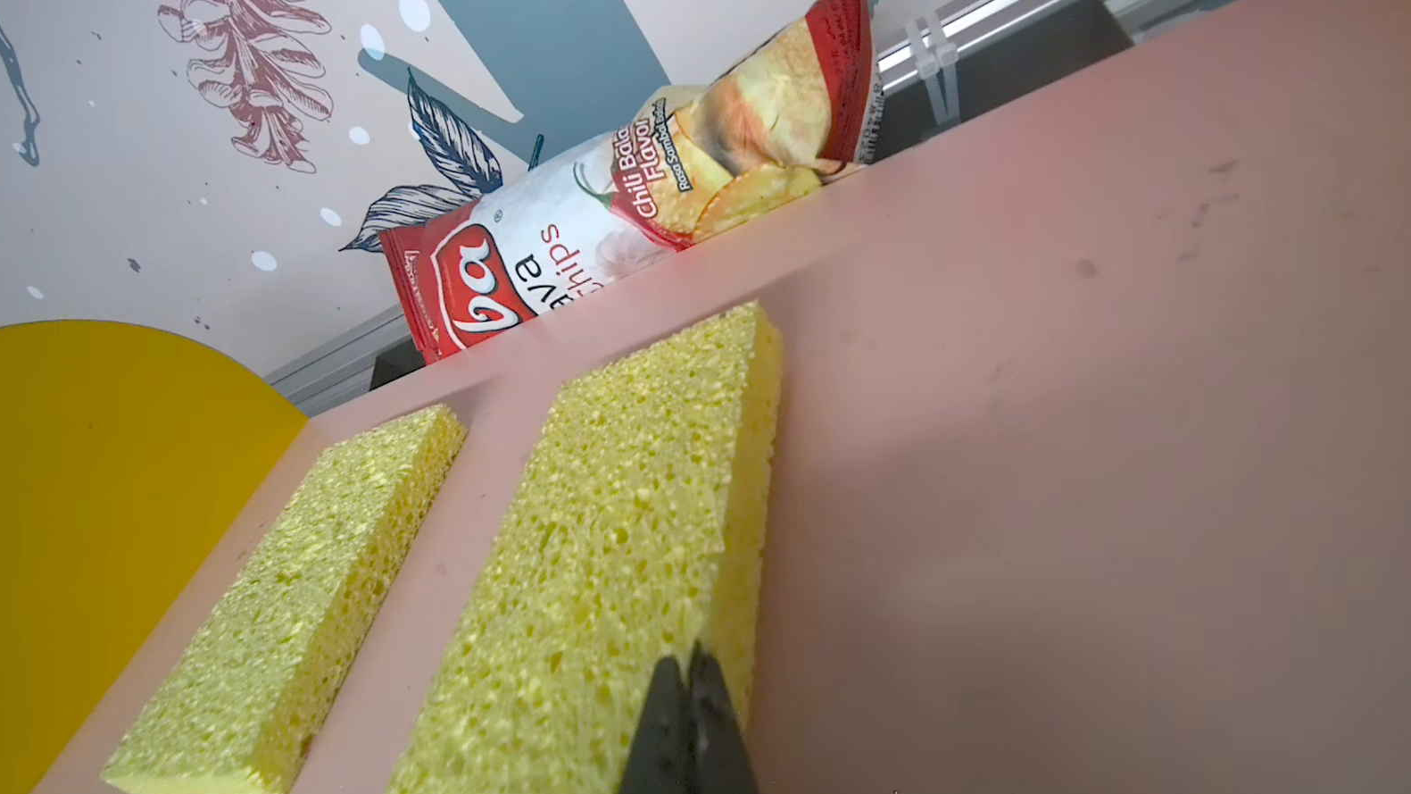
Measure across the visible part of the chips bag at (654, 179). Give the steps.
Real size: about 25.8 cm
Edge pixels: (410, 324), (873, 50)
Size in pixels = sqrt((873 - 410)^2 + (324 - 50)^2) = 538 px
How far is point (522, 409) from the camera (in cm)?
23.6
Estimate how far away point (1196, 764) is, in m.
0.078
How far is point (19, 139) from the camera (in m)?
0.379
